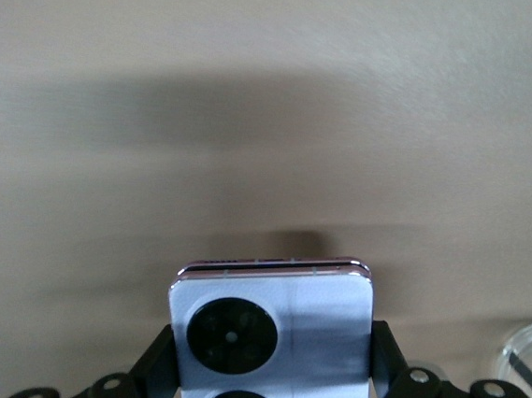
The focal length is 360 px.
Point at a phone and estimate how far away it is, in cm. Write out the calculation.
Position in the image: (272, 333)
Endpoints: (176, 344), (368, 340)
Apparent size = √((368 − 176)² + (344 − 340)²) = 192 px
True size ≈ 6.9 cm
Distance = focal length × true size / apparent size = 360 × 6.9 / 192 = 12.9 cm
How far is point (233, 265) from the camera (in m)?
0.13
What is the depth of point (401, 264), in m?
0.18
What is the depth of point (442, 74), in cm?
15.2
